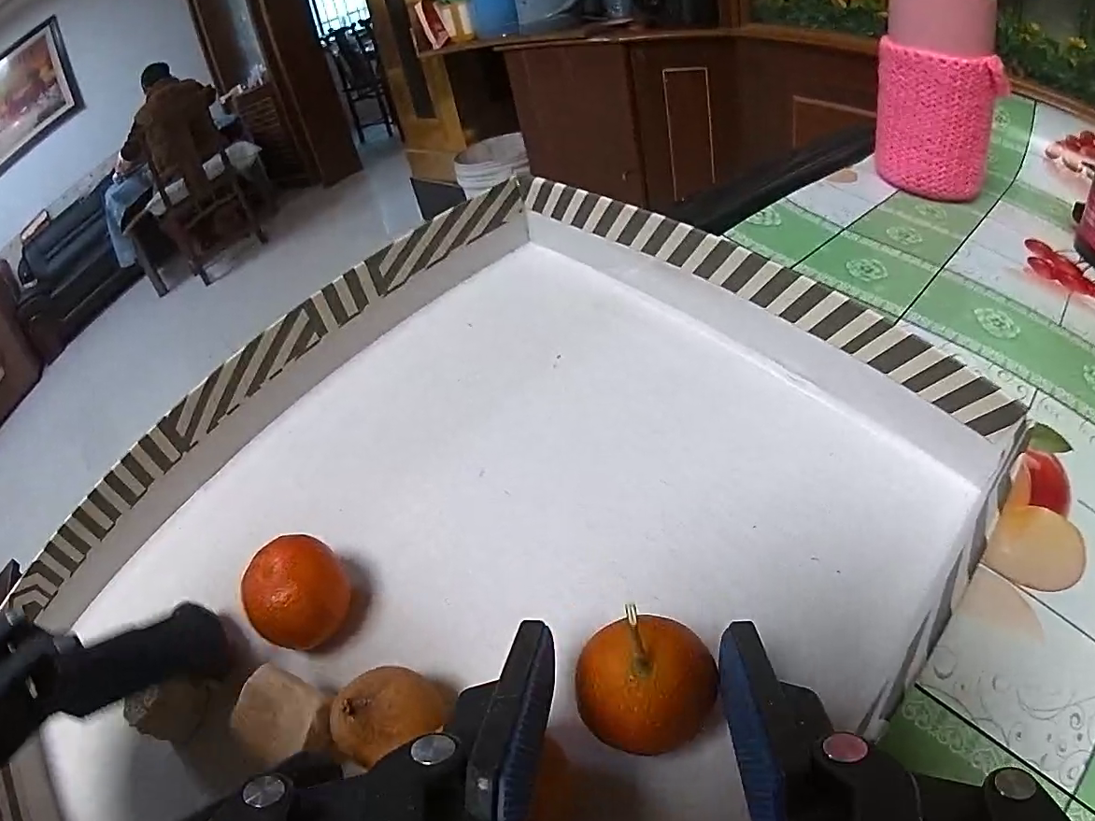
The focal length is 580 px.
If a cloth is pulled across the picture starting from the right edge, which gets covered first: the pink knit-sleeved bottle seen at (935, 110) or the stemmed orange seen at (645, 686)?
The pink knit-sleeved bottle.

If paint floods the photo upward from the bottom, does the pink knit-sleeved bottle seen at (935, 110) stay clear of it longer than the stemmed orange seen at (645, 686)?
Yes.

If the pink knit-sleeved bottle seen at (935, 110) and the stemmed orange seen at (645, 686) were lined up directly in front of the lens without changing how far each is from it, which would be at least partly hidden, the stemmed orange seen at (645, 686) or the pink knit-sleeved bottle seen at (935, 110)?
The pink knit-sleeved bottle.

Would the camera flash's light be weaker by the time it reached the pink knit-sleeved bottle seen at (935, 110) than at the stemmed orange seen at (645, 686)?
Yes.

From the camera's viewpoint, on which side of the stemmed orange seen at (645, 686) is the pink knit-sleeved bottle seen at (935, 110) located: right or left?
Right.

